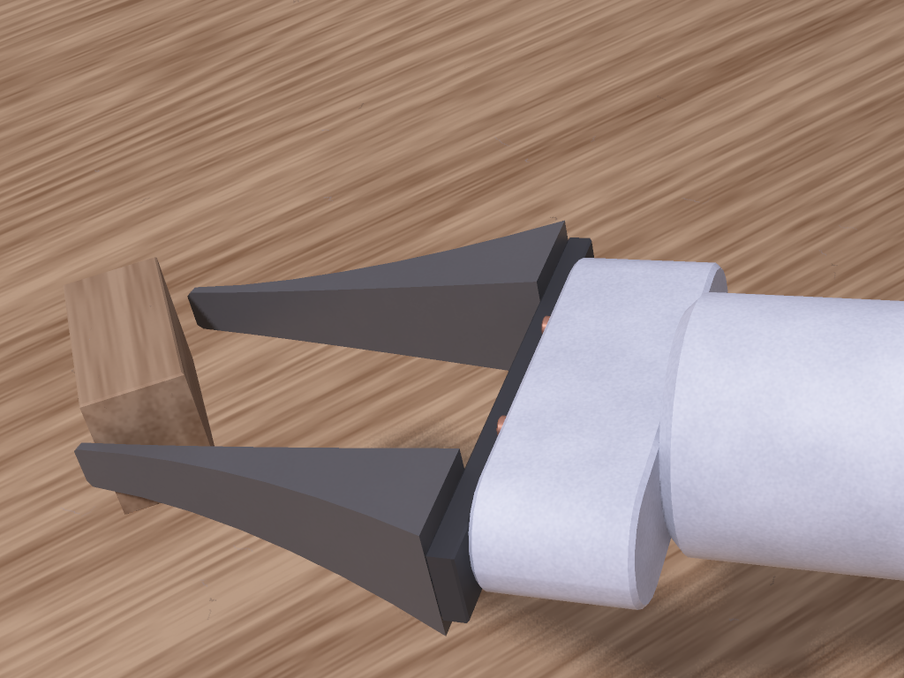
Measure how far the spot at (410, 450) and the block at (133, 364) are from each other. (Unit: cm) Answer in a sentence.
Going straight from the spot at (410, 450) to the block at (133, 364) covers 7.5 cm.
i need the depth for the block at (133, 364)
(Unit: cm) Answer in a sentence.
From the lens, the block at (133, 364) is about 35.0 cm away.
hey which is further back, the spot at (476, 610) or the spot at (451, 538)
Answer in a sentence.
Of the spot at (476, 610) and the spot at (451, 538), the more remote from the camera is the spot at (476, 610).
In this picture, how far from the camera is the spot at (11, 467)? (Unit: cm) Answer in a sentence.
In this image, the depth of the spot at (11, 467) is roughly 61.2 cm.
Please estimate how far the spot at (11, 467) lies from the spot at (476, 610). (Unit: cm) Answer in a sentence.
Taking depth into account, the spot at (11, 467) and the spot at (476, 610) are 19.4 cm apart.
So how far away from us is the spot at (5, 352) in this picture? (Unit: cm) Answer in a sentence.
The distance between the lens and the spot at (5, 352) is 64.8 cm.
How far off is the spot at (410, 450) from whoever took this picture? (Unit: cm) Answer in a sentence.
The photo places the spot at (410, 450) at a depth of 31.5 cm.
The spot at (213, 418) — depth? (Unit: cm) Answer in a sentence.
Along the camera's viewing axis, the spot at (213, 418) is 62.7 cm out.
